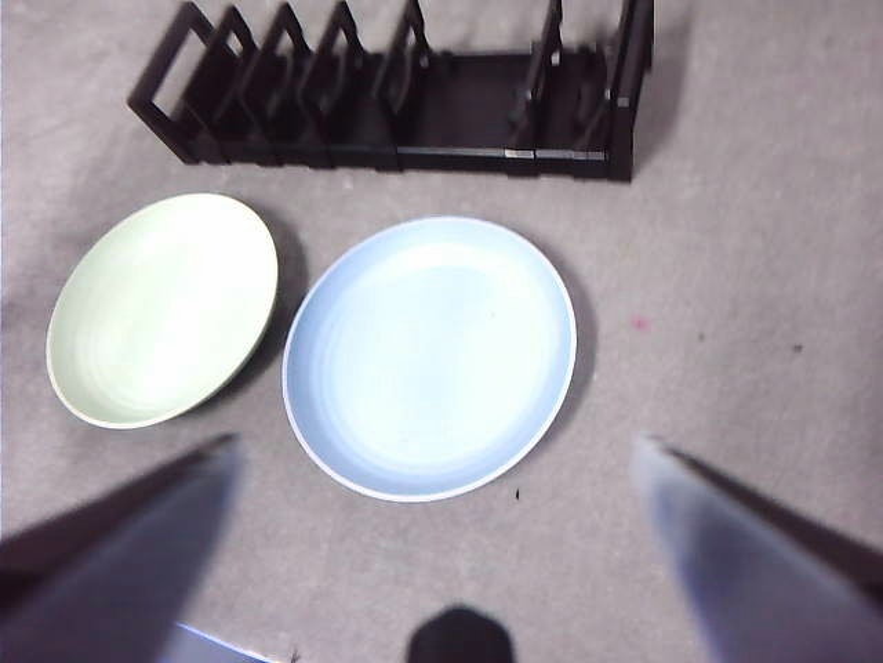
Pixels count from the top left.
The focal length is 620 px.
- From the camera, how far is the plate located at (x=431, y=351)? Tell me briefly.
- The z-distance from the camera to the plate located at (x=431, y=351) is 43.4 centimeters.
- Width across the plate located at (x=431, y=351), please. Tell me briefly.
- The plate located at (x=431, y=351) measures 19.9 centimeters across.
